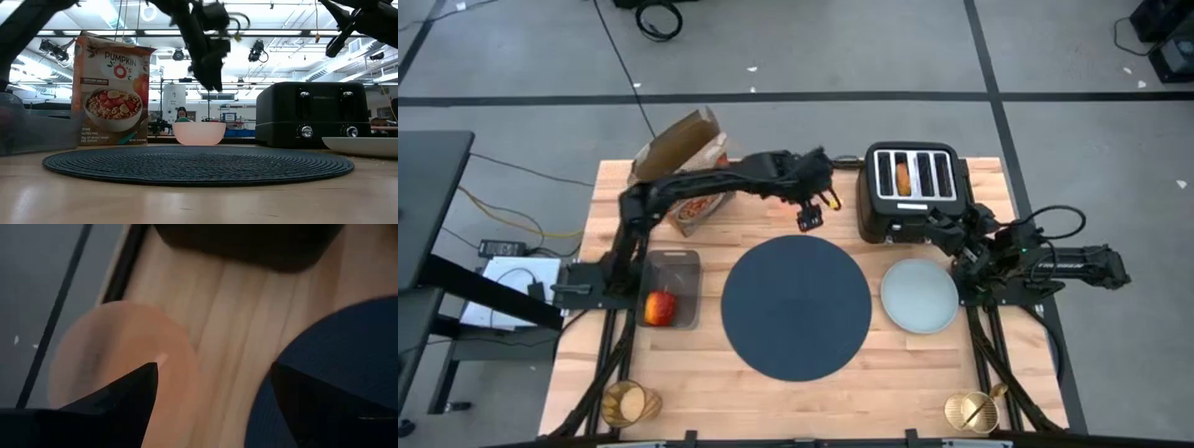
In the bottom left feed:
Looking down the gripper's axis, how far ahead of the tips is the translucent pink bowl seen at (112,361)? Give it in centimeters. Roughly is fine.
15 cm.
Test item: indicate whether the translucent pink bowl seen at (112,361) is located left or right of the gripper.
Left.
